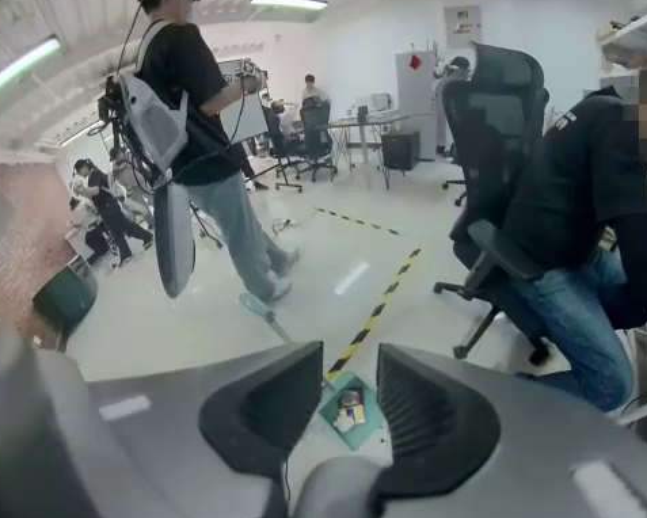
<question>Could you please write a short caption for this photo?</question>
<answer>A gripper's view of a busy white-walled workspace with people, office chairs and striped floor tape.</answer>
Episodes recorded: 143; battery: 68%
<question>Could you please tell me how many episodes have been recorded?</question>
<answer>143 episodes</answer>
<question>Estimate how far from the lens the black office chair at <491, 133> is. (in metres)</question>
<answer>It's 0.47 metres away.</answer>
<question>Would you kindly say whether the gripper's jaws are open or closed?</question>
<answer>The gripper's jaws are open, with a gap between them.</answer>
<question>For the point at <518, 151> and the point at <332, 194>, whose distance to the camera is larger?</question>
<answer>That would be the point at <332, 194>.</answer>
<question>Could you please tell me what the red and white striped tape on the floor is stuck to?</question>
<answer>The striped tape is actually yellow and black, and it is stuck to the pale floor.</answer>
